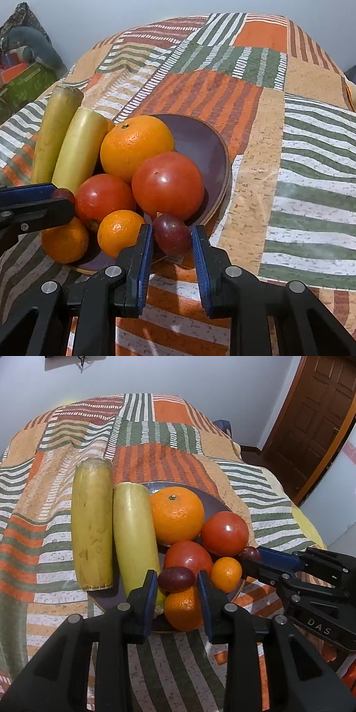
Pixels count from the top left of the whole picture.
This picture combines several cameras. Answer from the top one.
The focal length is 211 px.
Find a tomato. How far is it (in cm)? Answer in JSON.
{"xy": [167, 185], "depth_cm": 12.5}
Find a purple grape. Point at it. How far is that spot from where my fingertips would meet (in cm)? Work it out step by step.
Where the fingertips would meet: pixel (172, 239), depth ≈ 12.9 cm
Purple grape: pixel (171, 234), depth ≈ 11.2 cm
Ahead = object depth - fingertip depth = 11.2 - 12.9 = -1.7 cm
Right of the fingertips ≈ 0.0 cm
Down from the fingertips ≈ -0.8 cm
Total distance = sqrt(ahead^2 + right^2 + down^2) = sqrt((-1.7)^2 + 0.0^2 + (-0.8)^2) = 1.9 cm
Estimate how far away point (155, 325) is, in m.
0.108
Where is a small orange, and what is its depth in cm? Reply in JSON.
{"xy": [65, 241], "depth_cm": 12.9}
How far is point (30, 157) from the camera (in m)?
0.272
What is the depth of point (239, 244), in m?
0.141
